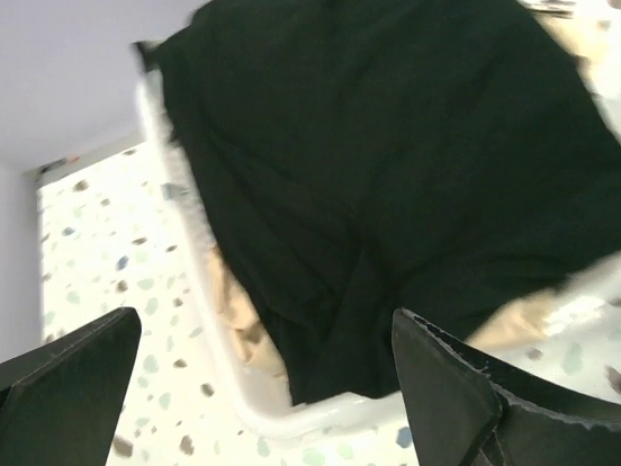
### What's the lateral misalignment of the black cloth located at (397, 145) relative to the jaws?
right: 7.5 centimetres

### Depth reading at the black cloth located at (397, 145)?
26.3 centimetres

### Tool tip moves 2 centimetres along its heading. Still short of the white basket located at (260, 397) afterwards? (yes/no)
yes

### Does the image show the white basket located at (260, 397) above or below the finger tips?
below

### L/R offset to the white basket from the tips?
left: 1.0 centimetres

